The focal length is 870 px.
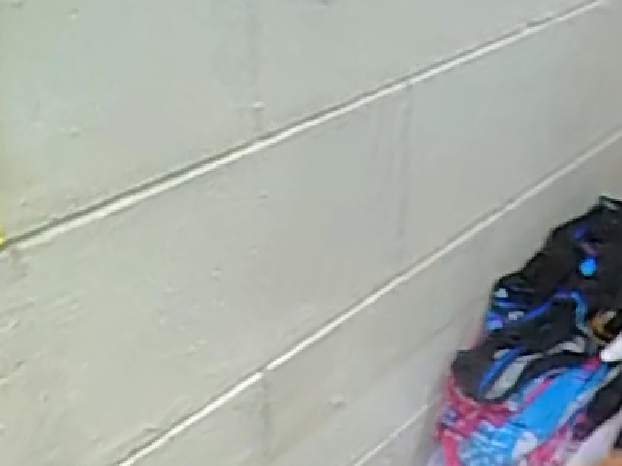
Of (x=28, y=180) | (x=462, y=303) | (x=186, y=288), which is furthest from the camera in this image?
(x=462, y=303)

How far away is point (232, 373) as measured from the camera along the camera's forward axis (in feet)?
2.341

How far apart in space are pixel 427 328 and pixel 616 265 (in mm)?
242

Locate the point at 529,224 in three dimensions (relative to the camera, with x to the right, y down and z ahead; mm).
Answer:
(259, -10, 1037)

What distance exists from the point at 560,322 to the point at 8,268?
2.223 ft

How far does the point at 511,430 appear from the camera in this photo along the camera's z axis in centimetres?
96.9

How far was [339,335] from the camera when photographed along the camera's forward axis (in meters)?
0.800

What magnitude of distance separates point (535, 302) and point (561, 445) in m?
0.173

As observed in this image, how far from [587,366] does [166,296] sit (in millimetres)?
534

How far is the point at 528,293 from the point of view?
1035mm

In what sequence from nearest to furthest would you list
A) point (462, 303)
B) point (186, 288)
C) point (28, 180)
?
point (28, 180), point (186, 288), point (462, 303)

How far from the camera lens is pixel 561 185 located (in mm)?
1095

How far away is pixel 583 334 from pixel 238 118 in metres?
0.539

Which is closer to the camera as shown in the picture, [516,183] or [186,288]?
[186,288]

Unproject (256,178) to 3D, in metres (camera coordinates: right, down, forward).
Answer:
(-0.040, -0.039, 0.632)

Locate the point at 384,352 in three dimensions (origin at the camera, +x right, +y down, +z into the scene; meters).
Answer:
(0.077, 0.125, 0.908)

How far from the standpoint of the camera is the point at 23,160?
1.641ft

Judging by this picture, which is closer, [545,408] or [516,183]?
[545,408]

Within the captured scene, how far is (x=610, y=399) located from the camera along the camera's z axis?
904mm

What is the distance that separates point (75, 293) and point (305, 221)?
336 mm

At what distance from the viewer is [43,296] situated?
534mm

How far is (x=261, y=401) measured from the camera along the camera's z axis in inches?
30.03

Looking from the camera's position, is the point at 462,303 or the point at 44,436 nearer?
the point at 44,436
